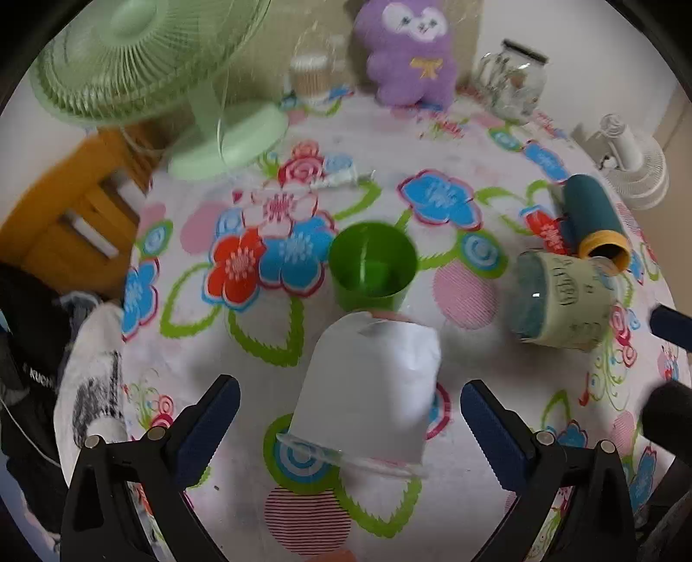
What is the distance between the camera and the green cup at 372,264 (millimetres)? Approximately 187 mm.
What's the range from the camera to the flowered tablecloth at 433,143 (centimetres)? Approximately 25.9 cm.
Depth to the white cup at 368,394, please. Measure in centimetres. Approximately 10.4 cm.
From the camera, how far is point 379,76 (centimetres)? Approximately 26.1 cm.
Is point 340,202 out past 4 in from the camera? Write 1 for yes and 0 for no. 1
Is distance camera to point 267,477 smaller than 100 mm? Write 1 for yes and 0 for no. 0
